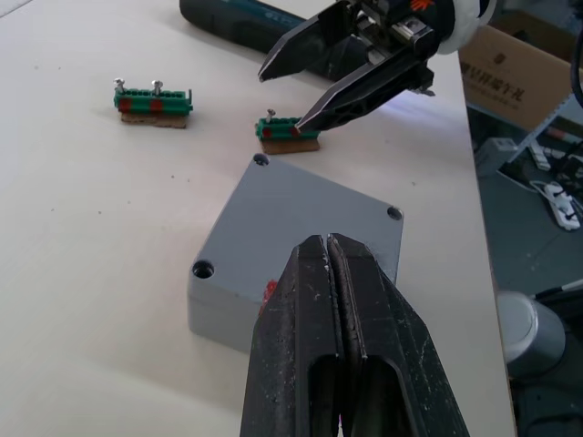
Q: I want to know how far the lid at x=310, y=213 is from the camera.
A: about 156mm
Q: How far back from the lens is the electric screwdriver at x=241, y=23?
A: about 298mm
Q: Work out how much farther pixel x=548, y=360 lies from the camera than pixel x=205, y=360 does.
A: about 164mm
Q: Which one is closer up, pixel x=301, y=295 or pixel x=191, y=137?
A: pixel x=301, y=295
